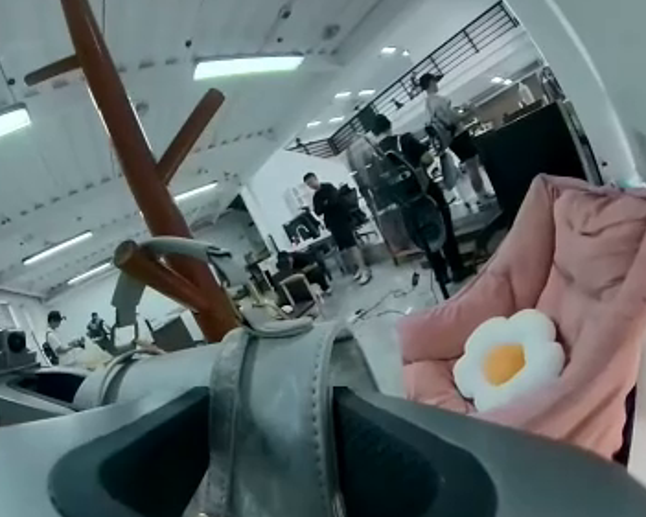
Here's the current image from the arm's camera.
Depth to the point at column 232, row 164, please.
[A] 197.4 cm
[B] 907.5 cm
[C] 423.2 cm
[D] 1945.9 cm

[C] 423.2 cm

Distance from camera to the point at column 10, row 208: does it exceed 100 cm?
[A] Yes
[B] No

[A] Yes

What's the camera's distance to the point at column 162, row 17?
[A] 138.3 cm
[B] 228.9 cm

[A] 138.3 cm

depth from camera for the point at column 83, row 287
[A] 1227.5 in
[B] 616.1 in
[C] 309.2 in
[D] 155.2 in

[D] 155.2 in

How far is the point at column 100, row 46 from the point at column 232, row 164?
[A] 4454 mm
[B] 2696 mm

[A] 4454 mm

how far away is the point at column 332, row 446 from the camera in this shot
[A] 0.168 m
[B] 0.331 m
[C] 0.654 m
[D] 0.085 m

[D] 0.085 m

